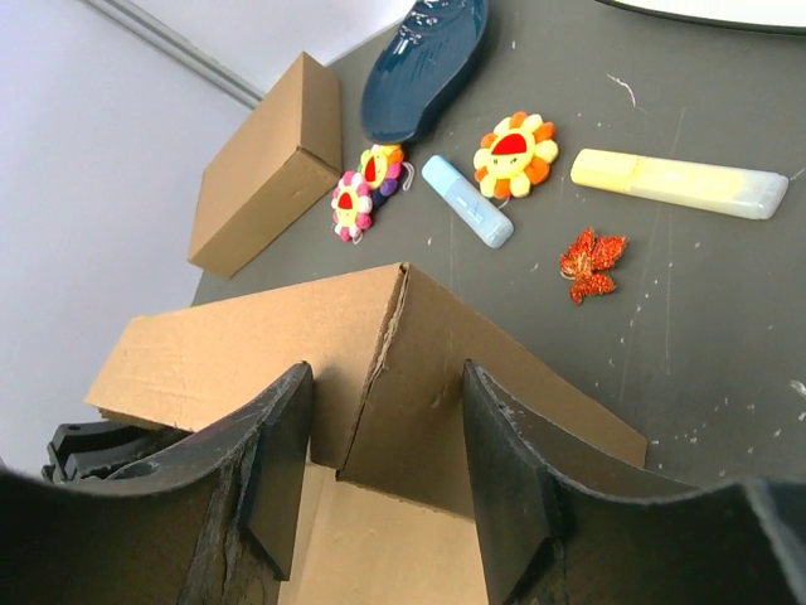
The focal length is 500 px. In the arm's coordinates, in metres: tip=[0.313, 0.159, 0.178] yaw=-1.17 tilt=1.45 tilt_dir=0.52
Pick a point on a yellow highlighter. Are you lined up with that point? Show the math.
Yellow highlighter: pixel (737, 192)
Where the gripper would land, going straight down: (390, 373)
Gap right in the image: about 0.094 m
Gap up in the image: about 0.113 m
Image right, in the arm's axes = (cos(yaw), sin(yaw)) = (cos(-1.17), sin(-1.17)) = (0.390, -0.921)
Image up, in the arm's axes = (-sin(yaw), cos(yaw)) = (0.921, 0.390)
Move = gap right * image right + gap up * image up = 0.094 * (0.390, -0.921) + 0.113 * (0.921, 0.390) = (0.141, -0.043) m
Target = tip + move = (0.313, 0.159) + (0.141, -0.043) = (0.454, 0.116) m
Distance to move = sqrt(0.141^2 + (-0.043)^2) = 0.147 m
Lined up (within 0.02 m)? 0.147 >= 0.02, so no
